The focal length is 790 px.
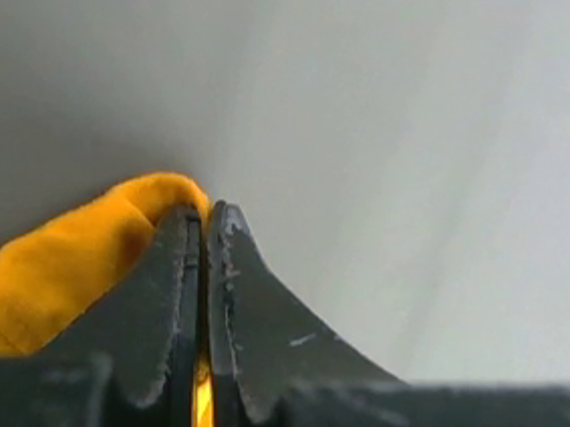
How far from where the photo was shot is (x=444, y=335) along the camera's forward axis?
237 mm

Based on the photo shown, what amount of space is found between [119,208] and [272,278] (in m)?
0.040

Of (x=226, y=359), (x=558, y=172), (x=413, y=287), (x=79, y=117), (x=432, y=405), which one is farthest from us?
(x=558, y=172)

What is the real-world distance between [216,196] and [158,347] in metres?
0.077

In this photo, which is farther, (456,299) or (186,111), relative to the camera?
(456,299)

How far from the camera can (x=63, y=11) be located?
121 mm

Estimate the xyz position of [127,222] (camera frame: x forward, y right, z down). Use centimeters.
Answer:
(13.4, -2.7, 0.2)

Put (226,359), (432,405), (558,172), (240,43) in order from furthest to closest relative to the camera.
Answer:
(558,172), (240,43), (226,359), (432,405)

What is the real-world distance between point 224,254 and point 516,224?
158 millimetres

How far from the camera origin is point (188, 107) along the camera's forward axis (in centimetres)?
14.6

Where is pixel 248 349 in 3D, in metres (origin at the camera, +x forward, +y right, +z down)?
(0.082, -0.004, 0.014)

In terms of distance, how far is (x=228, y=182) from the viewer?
159 mm

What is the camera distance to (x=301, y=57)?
16.3 centimetres

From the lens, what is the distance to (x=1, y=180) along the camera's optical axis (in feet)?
0.401

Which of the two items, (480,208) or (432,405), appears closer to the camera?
(432,405)

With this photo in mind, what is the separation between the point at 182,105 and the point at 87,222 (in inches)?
1.17

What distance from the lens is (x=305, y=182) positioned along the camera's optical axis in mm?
175

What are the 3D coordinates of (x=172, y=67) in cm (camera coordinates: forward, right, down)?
(14.0, -2.1, -2.6)

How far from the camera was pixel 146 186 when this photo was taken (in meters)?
0.140

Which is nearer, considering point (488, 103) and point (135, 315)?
point (135, 315)

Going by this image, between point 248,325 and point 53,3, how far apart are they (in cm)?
6.4

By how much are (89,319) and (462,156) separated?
14.9 cm

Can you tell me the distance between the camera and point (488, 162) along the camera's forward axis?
22.9 cm
